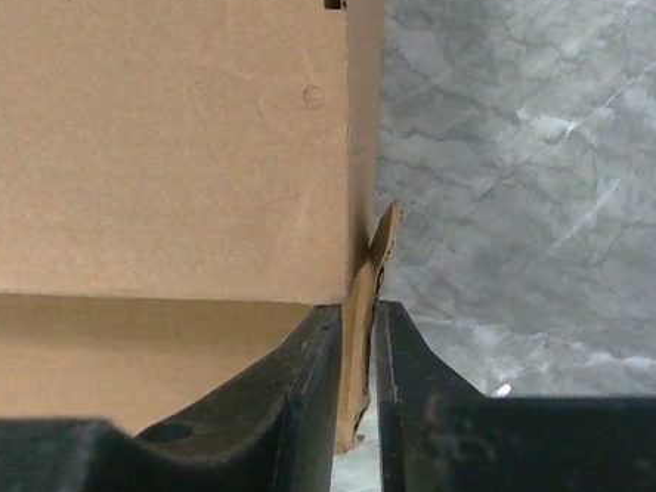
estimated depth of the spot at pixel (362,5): 0.145 m
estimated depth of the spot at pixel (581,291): 0.189 m
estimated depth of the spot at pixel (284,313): 0.186 m
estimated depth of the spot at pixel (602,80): 0.177 m
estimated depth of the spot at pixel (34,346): 0.204 m
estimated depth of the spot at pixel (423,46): 0.184 m
